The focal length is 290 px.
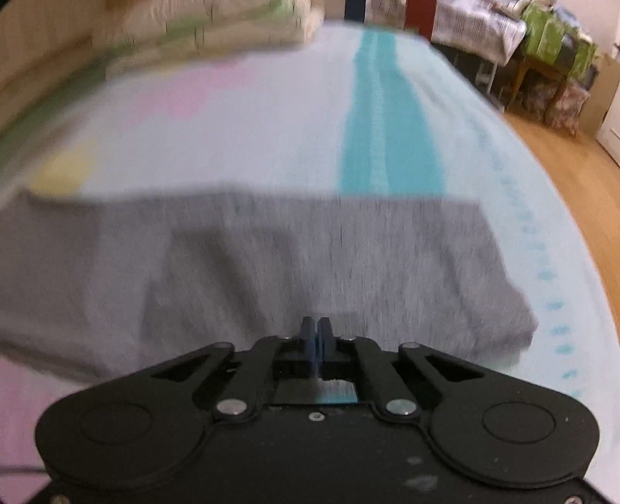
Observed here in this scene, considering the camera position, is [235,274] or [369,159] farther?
[369,159]

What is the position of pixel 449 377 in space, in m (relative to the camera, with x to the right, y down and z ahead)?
(0.038, 0.035, 0.072)

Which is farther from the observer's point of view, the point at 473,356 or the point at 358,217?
the point at 358,217

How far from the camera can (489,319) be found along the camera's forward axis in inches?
6.50

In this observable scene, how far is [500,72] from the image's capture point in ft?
4.234

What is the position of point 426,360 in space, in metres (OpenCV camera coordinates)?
(0.032, 0.030, 0.077)

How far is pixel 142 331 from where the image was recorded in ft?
0.506

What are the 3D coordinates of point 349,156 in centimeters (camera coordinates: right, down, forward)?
(3.0, -9.6, 26.0)

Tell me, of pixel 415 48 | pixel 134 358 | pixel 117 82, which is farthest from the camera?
pixel 415 48

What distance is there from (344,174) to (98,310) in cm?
22.6

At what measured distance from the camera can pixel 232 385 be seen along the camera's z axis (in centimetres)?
6.3

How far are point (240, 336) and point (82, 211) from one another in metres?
0.215

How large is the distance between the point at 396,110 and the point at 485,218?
7.89 inches

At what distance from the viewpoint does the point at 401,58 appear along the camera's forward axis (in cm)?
52.3

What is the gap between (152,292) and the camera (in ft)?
0.558

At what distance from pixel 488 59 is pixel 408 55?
40.84 inches

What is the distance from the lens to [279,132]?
279 mm

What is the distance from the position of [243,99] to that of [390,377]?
0.378 metres

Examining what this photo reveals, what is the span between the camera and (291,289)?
175 mm

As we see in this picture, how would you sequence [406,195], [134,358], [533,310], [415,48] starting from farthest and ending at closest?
1. [415,48]
2. [406,195]
3. [533,310]
4. [134,358]

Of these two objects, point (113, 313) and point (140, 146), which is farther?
point (140, 146)

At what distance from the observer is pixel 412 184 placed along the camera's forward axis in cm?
24.3

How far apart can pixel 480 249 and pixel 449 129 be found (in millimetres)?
200
